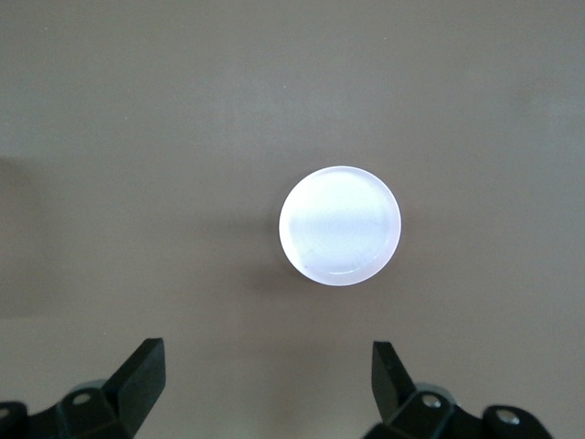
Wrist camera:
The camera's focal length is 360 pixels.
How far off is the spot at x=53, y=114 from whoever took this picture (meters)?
about 0.524 meters

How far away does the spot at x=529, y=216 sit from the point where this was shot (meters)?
about 0.556 meters

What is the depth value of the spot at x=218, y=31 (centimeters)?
about 50.7 centimeters

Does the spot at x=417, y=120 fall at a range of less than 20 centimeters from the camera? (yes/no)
no

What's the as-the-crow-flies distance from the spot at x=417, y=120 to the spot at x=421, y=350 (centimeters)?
about 37.6 centimeters

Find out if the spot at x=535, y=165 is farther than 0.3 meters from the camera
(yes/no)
yes

